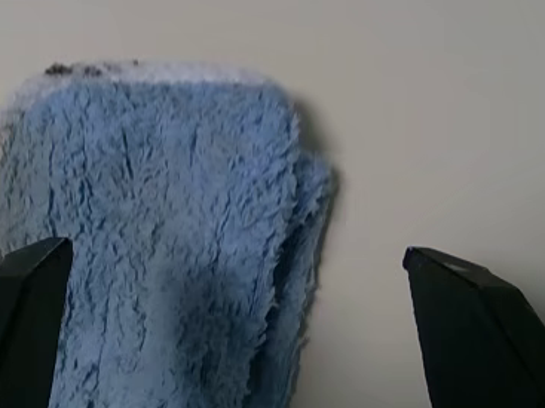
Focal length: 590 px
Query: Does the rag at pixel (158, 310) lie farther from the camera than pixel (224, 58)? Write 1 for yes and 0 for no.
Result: 0
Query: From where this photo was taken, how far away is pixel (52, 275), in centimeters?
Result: Roughly 10.5cm from the viewpoint.
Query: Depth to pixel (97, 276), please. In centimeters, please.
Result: Depth: 16.0cm.
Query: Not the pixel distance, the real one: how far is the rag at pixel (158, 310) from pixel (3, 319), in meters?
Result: Approximately 0.074m.
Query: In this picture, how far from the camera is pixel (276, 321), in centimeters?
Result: 16.0cm from the camera.
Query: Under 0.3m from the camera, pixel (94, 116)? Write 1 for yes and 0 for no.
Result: 1
